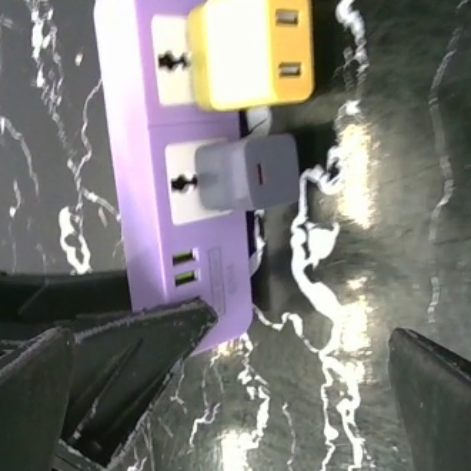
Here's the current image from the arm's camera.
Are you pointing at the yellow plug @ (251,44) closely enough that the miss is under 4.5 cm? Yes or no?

yes

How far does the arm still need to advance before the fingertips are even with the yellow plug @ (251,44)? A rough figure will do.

Estimated 11 cm.

